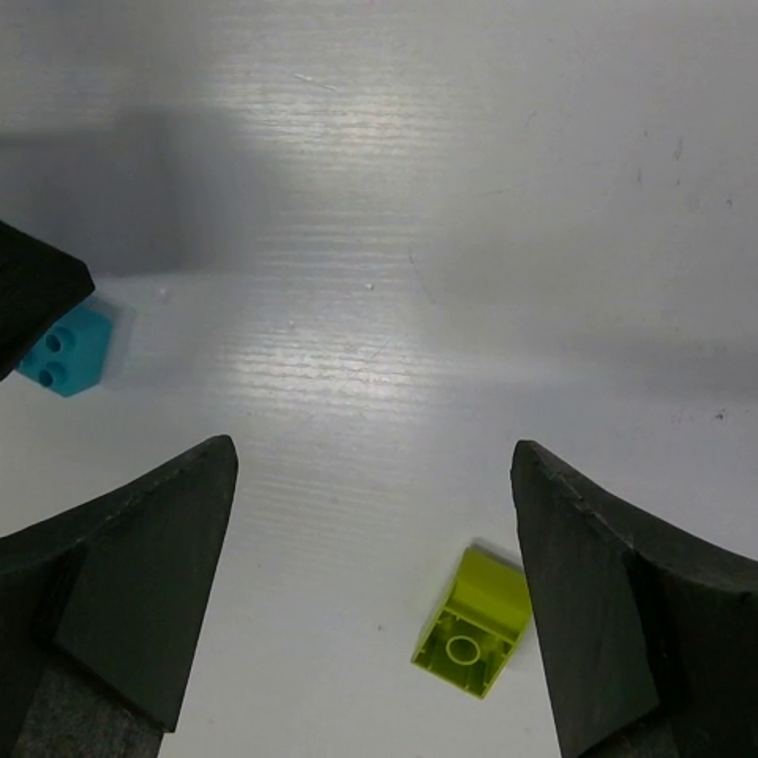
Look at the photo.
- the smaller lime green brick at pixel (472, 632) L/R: right
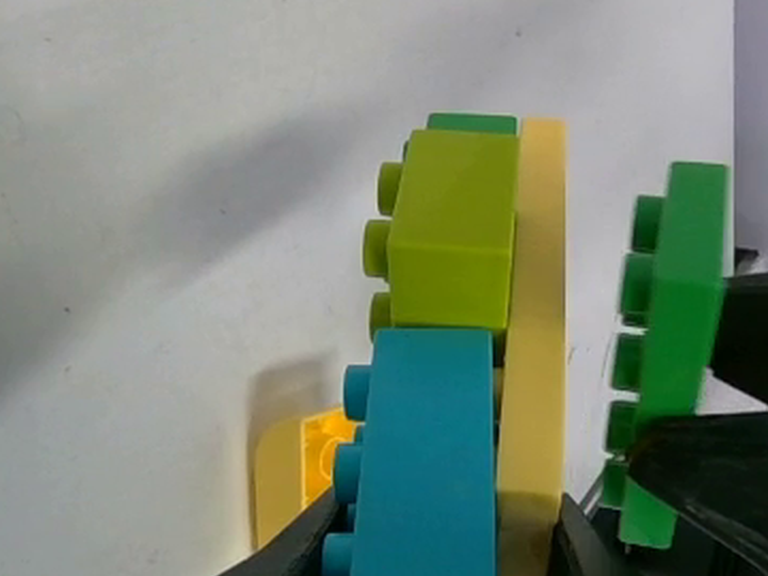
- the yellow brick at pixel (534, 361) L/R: right
